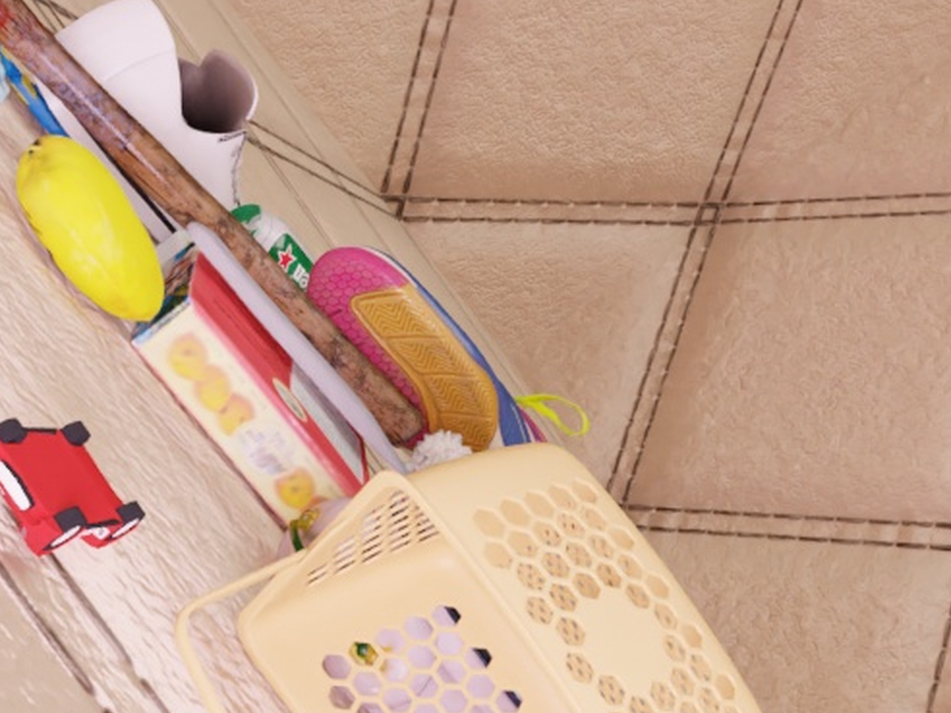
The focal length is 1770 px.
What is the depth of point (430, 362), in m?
0.95
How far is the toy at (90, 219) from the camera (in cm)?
79.7
